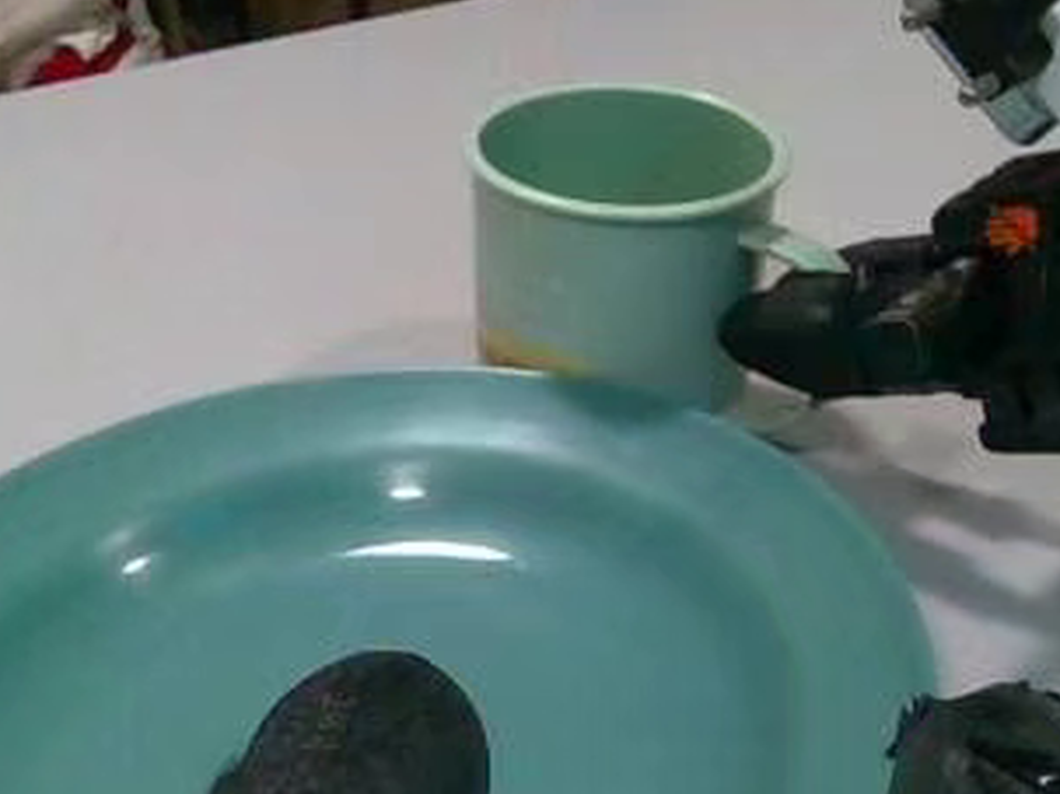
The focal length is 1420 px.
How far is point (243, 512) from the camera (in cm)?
34.0
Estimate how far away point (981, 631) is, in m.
0.328
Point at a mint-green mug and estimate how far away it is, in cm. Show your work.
Position in the image: (592, 225)
Opposite edges: (477, 248), (823, 248)
Size in pixels = 823 − 477 = 346 px
Physical size ≈ 8.6 cm
Distance = focal length × physical size / size in pixels = 1420 × 8.6 / 346 = 35.3 cm
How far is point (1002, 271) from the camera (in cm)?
29.8
